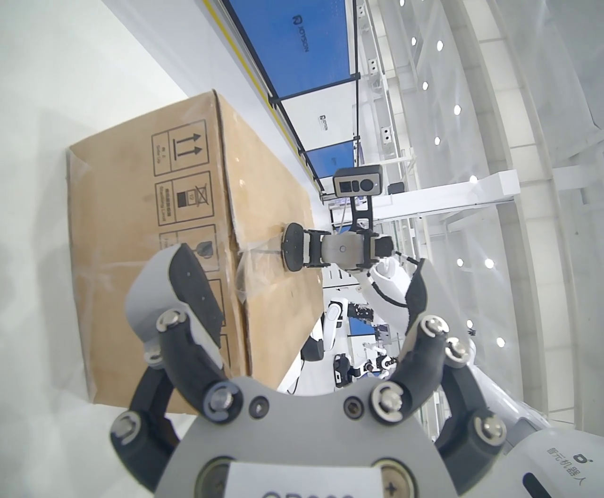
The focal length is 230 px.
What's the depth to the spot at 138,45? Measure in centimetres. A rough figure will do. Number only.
28
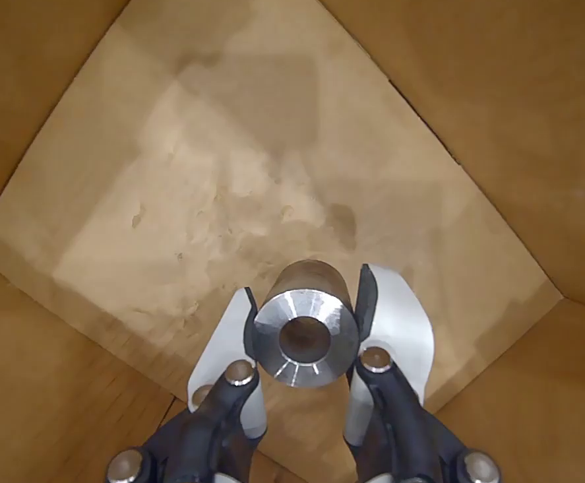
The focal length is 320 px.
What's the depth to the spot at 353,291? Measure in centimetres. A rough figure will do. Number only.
19
